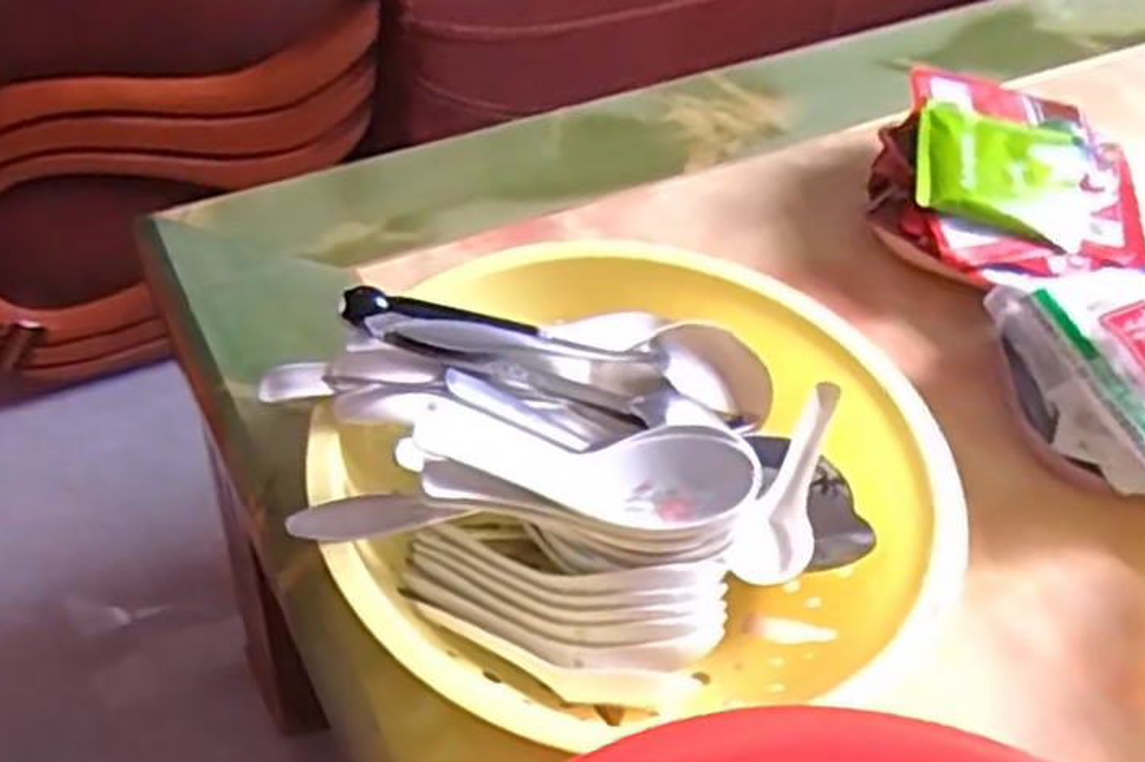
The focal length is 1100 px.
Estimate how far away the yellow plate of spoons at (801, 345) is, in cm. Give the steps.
Endpoints: (307, 494), (966, 494)
Real span ≈ 28.0 cm
Span in pixels = 966 - 307 = 659 px
Depth = focal length * real span / span in pixels = 1100 * 28.0 / 659 = 46.7 cm
